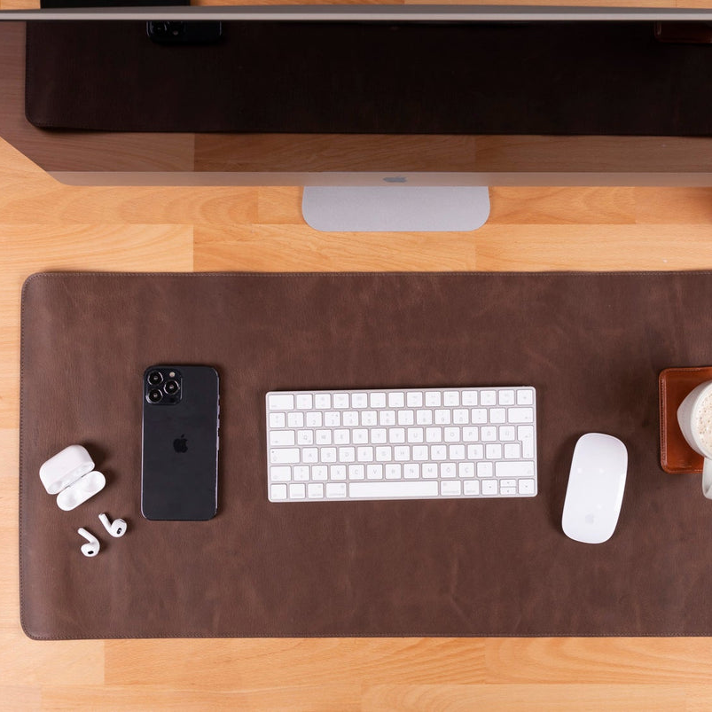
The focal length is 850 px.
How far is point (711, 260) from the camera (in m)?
0.914
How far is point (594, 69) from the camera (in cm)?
66.0
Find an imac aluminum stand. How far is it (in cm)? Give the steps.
Pixel: (396, 207)
Opposite edges: (304, 207), (489, 207)
Apparent size = 489 - 304 = 185 px
True size ~ 19.5 cm
Distance = focal length * true size / apparent size = 850 * 19.5 / 185 = 89.6 cm
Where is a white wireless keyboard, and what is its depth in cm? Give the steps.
Pixel: (402, 444)
Opposite edges: (268, 447), (535, 442)
Apparent size = sqrt((535 - 268)**2 + (447 - 442)**2) = 267 px
True size ~ 27.6 cm
Distance = focal length * true size / apparent size = 850 * 27.6 / 267 = 87.9 cm
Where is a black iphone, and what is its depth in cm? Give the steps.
Pixel: (181, 443)
Opposite edges: (180, 519), (181, 366)
Apparent size = sqrt((181 - 180)**2 + (519 - 366)**2) = 153 px
True size ~ 15.7 cm
Distance = focal length * true size / apparent size = 850 * 15.7 / 153 = 87.2 cm
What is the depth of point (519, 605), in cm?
89.6
